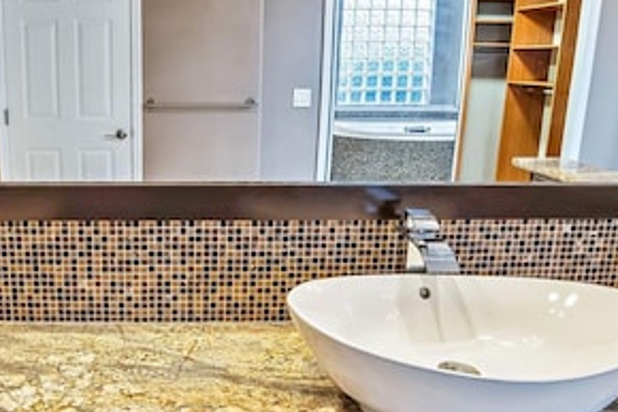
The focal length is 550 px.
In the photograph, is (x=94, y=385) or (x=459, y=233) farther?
(x=459, y=233)

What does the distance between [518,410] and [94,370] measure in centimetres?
70

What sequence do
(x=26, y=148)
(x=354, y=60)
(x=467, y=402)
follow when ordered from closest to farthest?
(x=467, y=402) < (x=26, y=148) < (x=354, y=60)

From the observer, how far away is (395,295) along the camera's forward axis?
3.96 ft

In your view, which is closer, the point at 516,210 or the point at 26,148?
the point at 26,148

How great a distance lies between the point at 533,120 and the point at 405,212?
0.38 metres

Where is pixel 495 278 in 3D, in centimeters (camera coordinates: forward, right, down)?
(126, 35, 14)

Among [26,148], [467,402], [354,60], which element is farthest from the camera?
[354,60]

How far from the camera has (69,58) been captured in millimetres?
1161

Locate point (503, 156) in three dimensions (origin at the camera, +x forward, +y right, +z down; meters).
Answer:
(1.39, 0.41, -0.12)

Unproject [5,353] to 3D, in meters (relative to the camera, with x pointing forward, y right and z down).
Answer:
(1.02, -0.63, 0.31)

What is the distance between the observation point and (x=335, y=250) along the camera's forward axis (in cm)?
131

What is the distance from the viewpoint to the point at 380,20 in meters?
1.32

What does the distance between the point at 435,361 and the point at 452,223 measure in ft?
1.07

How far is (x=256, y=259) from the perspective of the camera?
127 centimetres

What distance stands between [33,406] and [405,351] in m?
0.74

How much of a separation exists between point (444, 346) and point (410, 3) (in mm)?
753

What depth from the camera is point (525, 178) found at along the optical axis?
1.40m

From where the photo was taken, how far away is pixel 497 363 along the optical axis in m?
1.22

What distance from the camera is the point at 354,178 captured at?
130 cm

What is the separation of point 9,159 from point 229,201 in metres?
0.51

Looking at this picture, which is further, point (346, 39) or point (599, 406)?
point (346, 39)

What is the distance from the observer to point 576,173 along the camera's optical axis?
1.42 m
